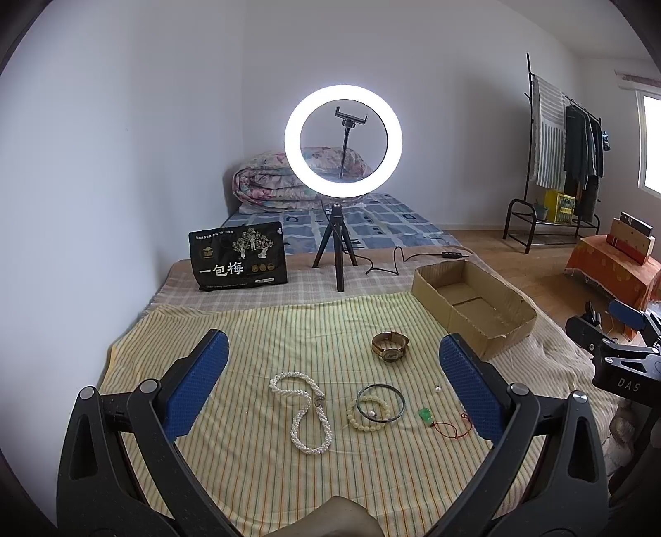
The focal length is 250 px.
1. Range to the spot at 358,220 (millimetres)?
1153 millimetres
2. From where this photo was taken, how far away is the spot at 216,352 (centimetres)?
9.4 centimetres
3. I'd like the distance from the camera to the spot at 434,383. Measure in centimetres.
33.7 centimetres
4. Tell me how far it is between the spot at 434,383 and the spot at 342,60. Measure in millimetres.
1885 millimetres
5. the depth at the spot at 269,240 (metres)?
0.591 metres
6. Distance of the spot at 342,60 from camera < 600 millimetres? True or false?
False
